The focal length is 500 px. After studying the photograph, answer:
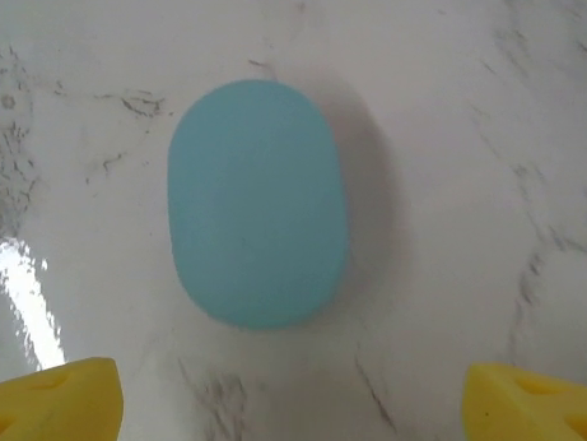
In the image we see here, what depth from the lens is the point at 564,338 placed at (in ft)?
0.41

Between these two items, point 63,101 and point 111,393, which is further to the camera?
point 63,101

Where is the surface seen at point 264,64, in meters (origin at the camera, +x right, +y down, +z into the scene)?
(-0.009, -0.046, 0.147)

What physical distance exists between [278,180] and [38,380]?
0.06 m

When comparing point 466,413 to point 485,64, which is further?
point 485,64

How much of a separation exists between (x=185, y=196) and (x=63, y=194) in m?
0.05

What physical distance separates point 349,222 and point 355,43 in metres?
0.05

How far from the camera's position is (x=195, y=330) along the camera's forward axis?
13.4 centimetres

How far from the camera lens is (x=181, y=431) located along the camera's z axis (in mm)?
130

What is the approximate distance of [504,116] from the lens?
0.14m

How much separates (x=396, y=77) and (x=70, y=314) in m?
0.11

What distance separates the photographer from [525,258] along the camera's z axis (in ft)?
0.42

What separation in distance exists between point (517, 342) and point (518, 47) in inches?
3.18

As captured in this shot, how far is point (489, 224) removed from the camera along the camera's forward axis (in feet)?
0.43

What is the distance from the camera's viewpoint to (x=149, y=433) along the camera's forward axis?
0.428 feet

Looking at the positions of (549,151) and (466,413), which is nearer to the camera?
(466,413)

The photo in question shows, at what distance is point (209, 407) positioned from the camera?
0.13 m

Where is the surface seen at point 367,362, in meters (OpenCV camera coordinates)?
(0.018, 0.036, 0.128)

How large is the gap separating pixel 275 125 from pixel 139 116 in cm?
5.4

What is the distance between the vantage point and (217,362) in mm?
132

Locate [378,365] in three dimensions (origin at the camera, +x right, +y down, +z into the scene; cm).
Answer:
(2.1, 3.6, 12.8)
